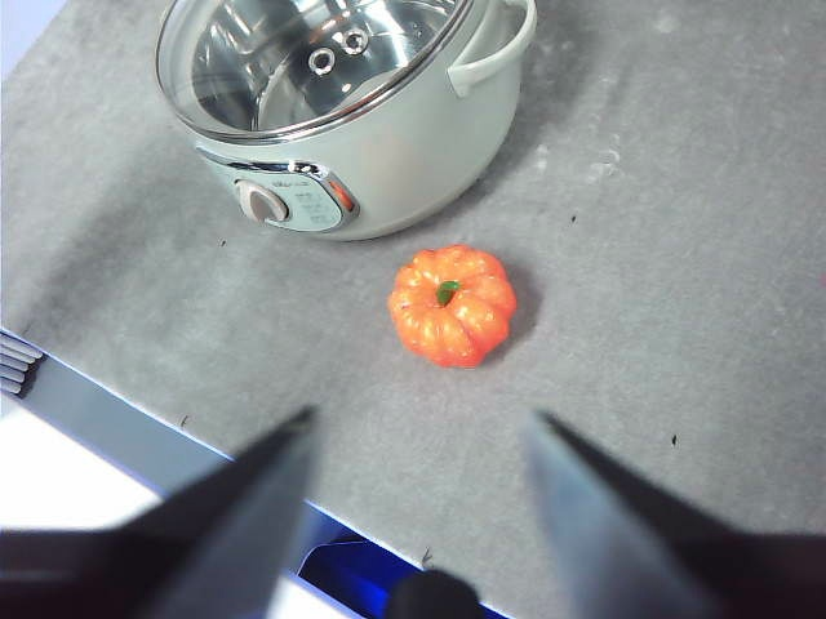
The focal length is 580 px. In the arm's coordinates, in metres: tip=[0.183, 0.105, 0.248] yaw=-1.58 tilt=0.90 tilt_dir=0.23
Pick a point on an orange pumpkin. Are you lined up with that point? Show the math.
Orange pumpkin: pixel (452, 303)
Spot straight below the gripper: (534, 542)
Offset right in the picture ~ -0.034 m
Offset up in the picture ~ 0.134 m
Picture right, in the arm's axes = (cos(yaw), sin(yaw)) = (cos(-1.58), sin(-1.58)) = (-0.009, -1.000)
Picture up, in the arm's axes = (-sin(yaw), cos(yaw)) = (1.000, -0.009)
Move = offset right * picture right + offset up * picture up = -0.034 * (-0.009, -1.000) + 0.134 * (1.000, -0.009) = (0.134, 0.033) m
Goal = tip + move = (0.183, 0.105) + (0.134, 0.033) = (0.317, 0.138) m
Distance to move = sqrt(0.134**2 + 0.033**2) = 0.138 m
Lined up (within 0.02 m)? 0.138 >= 0.02, so no
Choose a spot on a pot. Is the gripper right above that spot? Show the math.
Pot: pixel (345, 116)
Spot straight below the gripper: (534, 542)
Offset right in the picture ~ -0.076 m
Offset up in the picture ~ 0.215 m
Picture right, in the arm's axes = (cos(yaw), sin(yaw)) = (cos(-1.58), sin(-1.58)) = (-0.009, -1.000)
Picture up, in the arm's axes = (-sin(yaw), cos(yaw)) = (1.000, -0.009)
Move = offset right * picture right + offset up * picture up = -0.076 * (-0.009, -1.000) + 0.215 * (1.000, -0.009) = (0.216, 0.074) m
Goal = tip + move = (0.183, 0.105) + (0.216, 0.074) = (0.399, 0.179) m
Distance to move = sqrt(0.216**2 + 0.074**2) = 0.228 m
Lined up (within 0.02 m)? 0.228 >= 0.02, so no
